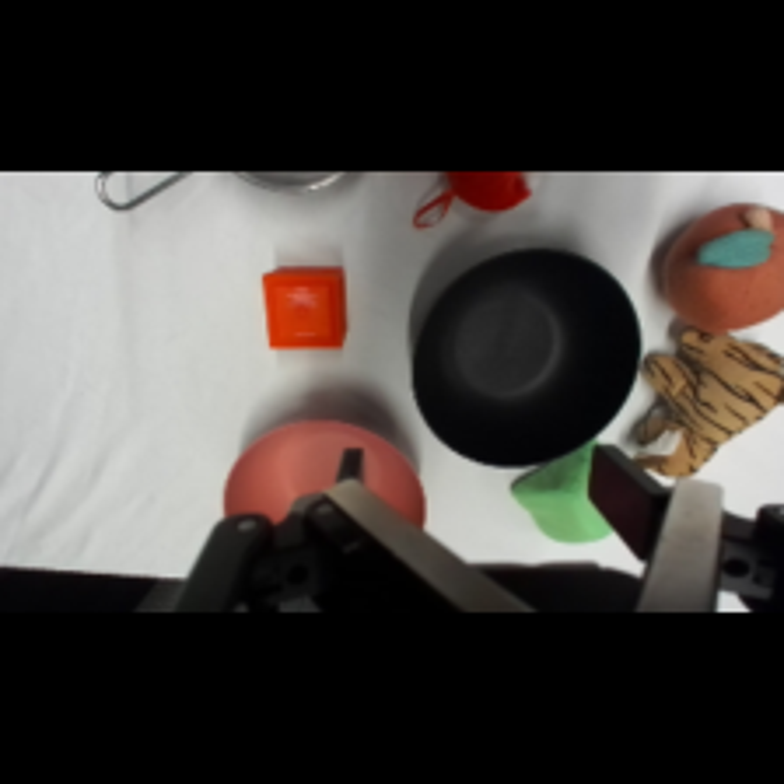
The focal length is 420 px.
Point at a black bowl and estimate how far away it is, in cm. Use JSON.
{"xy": [526, 355], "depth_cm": 38.5}
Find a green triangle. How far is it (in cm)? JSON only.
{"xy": [561, 495], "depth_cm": 39.1}
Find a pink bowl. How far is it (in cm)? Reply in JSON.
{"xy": [323, 470], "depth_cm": 42.2}
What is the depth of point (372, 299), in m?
0.367
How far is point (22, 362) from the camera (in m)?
0.376
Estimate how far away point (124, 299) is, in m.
0.360
